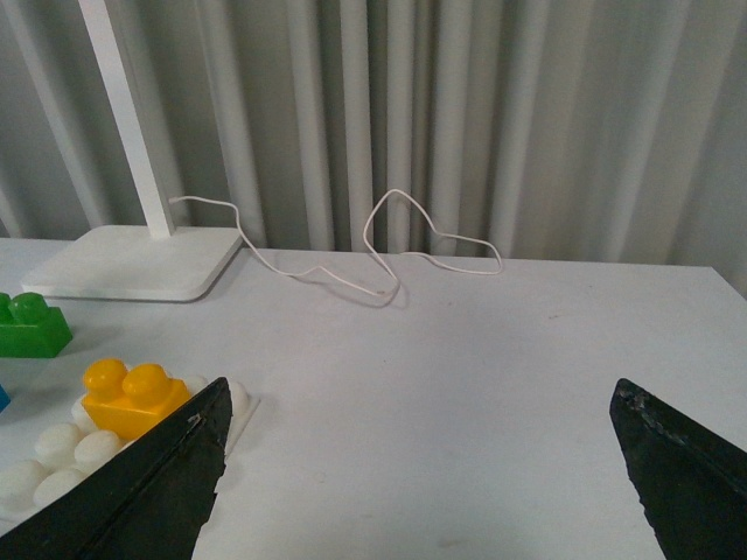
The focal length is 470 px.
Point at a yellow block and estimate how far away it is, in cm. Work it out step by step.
Location: (125, 403)
Opposite edges: (92, 418), (161, 367)
Size in the image = √((161 − 92)² + (418 − 367)²) = 86 px
True size ≈ 5.9 cm
Distance = focal length × true size ÷ size in the image = 470 × 5.9 ÷ 86 = 32.2 cm
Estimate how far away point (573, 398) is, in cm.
36.9
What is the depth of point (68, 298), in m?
0.51
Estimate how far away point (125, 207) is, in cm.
66.8
